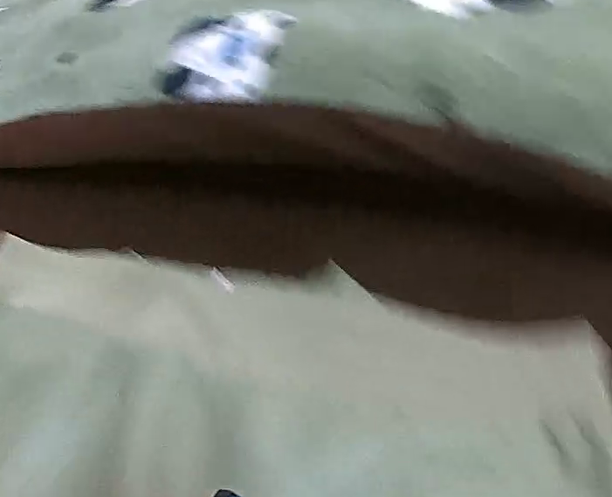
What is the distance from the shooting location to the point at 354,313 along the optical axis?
29.6 centimetres

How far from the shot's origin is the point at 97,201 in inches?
18.86

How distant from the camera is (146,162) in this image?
1.603 ft

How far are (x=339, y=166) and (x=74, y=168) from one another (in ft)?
1.052

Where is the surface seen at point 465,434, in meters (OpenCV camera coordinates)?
(0.076, 0.090, 0.240)

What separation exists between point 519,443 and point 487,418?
21 mm

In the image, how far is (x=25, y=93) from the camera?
1.564ft

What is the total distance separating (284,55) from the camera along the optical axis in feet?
1.134

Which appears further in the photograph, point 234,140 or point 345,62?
point 234,140

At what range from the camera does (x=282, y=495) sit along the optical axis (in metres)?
0.232

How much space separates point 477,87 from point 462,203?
9.8 cm

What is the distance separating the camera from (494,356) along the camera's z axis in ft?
0.880

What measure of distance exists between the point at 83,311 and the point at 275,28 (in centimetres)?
22.7

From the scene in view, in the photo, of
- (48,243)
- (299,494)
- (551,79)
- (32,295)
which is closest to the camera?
(299,494)

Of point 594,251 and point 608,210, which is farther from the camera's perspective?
point 594,251

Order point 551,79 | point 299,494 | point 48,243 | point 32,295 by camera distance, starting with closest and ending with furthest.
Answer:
1. point 299,494
2. point 551,79
3. point 32,295
4. point 48,243

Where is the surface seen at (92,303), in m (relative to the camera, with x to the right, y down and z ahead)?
(-0.145, 0.030, 0.343)

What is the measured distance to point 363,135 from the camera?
1.074ft

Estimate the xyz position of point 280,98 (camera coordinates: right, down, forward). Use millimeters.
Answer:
(-20, -96, 339)

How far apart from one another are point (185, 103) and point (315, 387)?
0.725 ft

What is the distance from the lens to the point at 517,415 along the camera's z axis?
0.801 ft

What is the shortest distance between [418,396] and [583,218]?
0.159 metres
